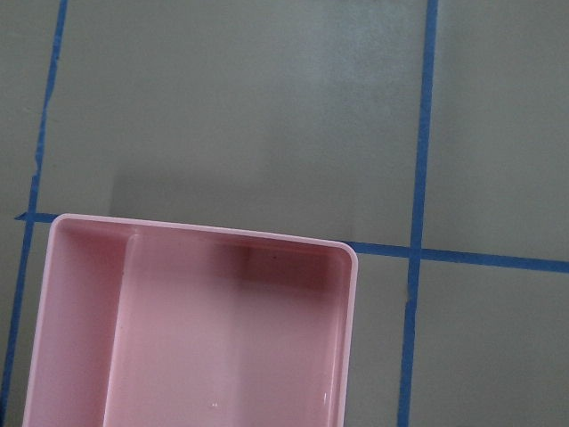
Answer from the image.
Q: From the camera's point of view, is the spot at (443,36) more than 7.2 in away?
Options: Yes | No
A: Yes
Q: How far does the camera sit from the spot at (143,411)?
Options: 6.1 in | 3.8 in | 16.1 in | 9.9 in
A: 16.1 in
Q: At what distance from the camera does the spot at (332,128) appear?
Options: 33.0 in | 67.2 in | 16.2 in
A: 16.2 in
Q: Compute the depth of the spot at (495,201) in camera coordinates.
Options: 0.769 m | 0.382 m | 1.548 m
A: 0.382 m
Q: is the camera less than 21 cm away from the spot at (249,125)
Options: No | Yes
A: No
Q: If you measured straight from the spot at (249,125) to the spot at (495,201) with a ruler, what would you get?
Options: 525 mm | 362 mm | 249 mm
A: 249 mm
